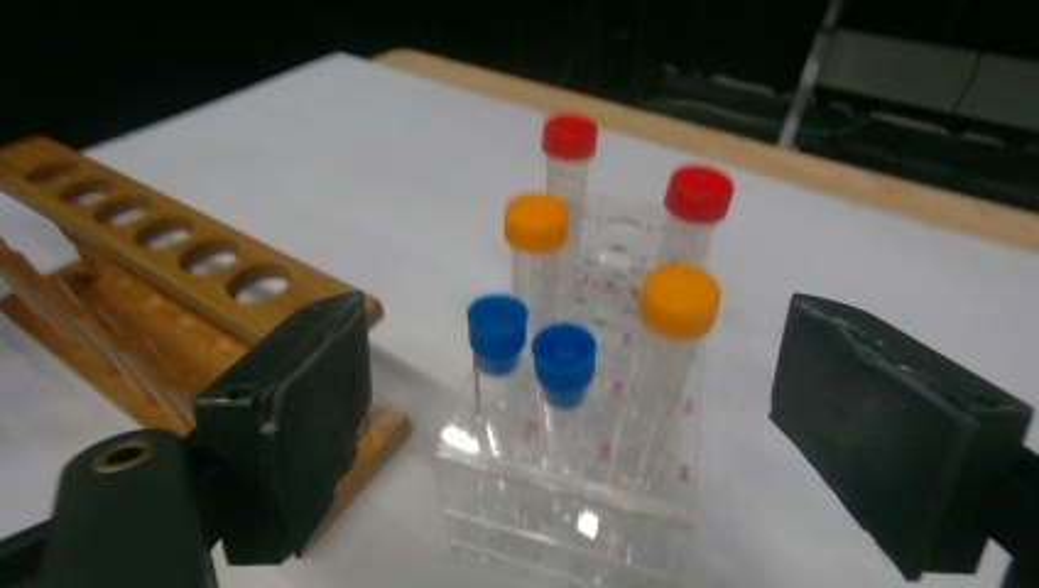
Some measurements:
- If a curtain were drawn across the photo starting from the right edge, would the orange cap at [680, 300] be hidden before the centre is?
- Yes.
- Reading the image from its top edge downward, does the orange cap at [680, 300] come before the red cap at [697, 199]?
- No.
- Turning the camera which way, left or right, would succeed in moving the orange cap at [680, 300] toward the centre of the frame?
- Right.
